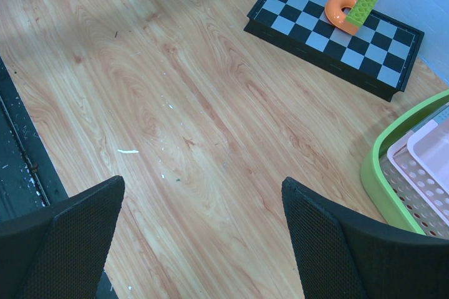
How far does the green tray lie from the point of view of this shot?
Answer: About 38.6 cm from the camera.
